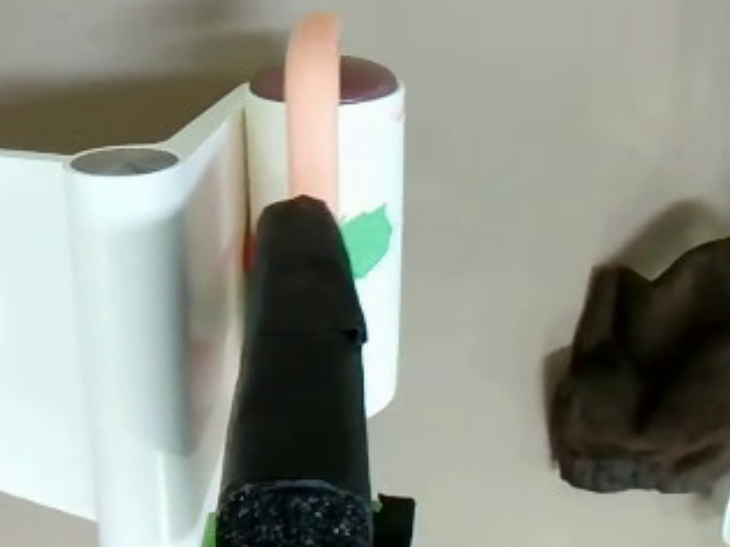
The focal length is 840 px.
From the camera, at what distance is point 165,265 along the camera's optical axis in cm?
16.7

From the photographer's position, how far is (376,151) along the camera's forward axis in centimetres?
21.7

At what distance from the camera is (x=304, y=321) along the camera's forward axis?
5.10 inches

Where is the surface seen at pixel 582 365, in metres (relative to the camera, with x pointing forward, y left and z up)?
(0.392, -0.105, -0.043)

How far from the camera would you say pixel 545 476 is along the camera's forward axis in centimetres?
42.1

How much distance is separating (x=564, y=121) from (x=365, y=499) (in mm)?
270

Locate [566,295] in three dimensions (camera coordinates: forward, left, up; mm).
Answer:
(378, -92, -10)

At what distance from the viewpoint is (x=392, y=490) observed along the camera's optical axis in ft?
1.187

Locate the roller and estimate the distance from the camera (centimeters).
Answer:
[334,239], 15.9 centimeters

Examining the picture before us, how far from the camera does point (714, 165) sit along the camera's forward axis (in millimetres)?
410

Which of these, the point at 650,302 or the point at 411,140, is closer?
the point at 411,140

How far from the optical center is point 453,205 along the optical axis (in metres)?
0.322

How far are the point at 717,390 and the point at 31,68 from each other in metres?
0.329

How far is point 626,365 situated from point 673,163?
99 mm

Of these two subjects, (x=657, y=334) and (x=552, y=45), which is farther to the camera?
(x=657, y=334)

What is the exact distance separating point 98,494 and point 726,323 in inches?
12.07

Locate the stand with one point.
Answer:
[1, 327]

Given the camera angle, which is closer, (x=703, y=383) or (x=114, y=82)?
(x=114, y=82)

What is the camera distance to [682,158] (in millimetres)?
392
